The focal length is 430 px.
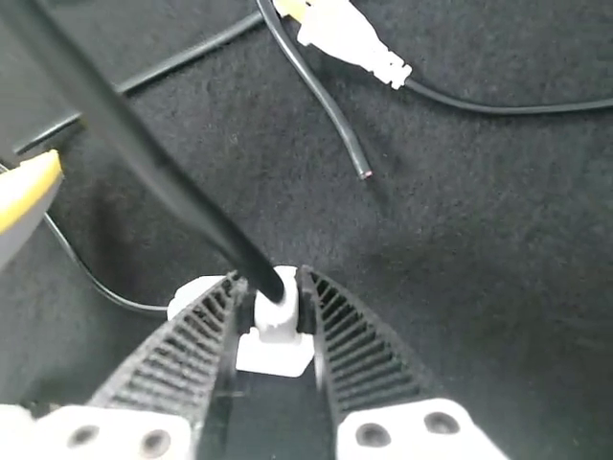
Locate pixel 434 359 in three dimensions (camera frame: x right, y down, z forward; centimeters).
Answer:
(4.6, 4.7, 15.0)

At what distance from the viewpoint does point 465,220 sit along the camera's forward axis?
0.148 m

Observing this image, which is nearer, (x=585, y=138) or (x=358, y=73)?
(x=585, y=138)

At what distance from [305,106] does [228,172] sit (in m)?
0.040

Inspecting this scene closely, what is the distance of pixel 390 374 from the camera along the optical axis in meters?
0.089

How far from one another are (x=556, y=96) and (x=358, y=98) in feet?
0.210

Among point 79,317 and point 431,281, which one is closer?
point 431,281

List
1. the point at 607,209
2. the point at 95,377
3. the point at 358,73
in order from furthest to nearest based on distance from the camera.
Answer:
the point at 95,377
the point at 358,73
the point at 607,209

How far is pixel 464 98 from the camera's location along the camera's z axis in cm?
14.8

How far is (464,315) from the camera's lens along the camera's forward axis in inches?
5.81

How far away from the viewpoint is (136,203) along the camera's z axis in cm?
18.6

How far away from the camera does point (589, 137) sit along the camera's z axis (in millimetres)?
137

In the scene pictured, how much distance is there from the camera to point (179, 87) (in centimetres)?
18.0

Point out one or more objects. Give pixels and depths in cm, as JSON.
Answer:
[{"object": "white two-prong plug", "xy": [275, 348], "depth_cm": 12.5}]

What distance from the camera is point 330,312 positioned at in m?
0.112

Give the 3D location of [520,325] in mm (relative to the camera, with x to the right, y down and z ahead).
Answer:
(72, 33, 143)

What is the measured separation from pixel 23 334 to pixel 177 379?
0.521ft

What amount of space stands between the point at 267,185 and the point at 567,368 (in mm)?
119
